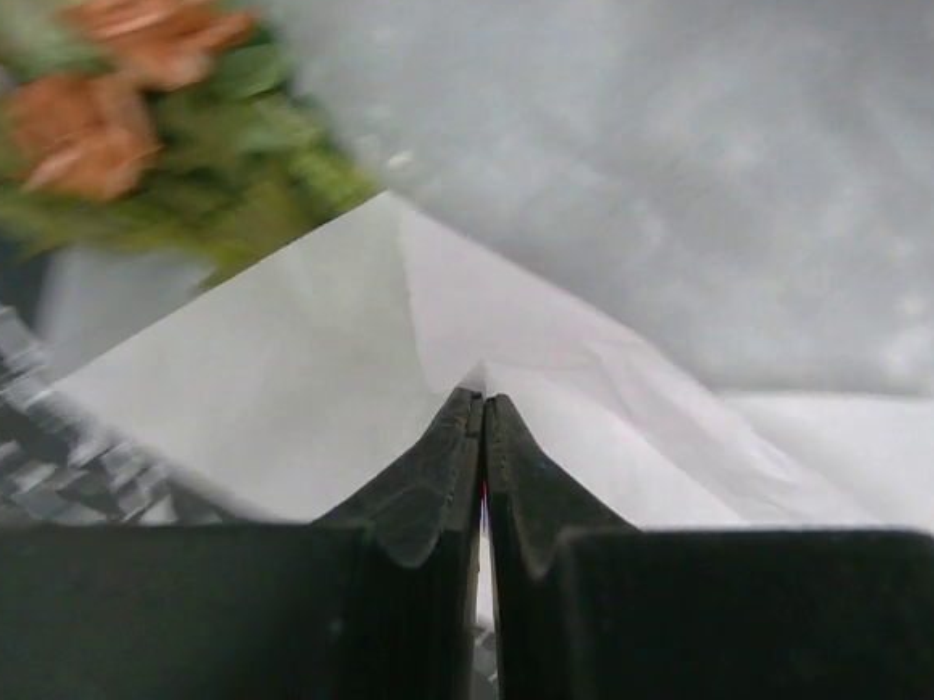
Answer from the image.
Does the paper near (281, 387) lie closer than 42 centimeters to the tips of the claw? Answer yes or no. yes
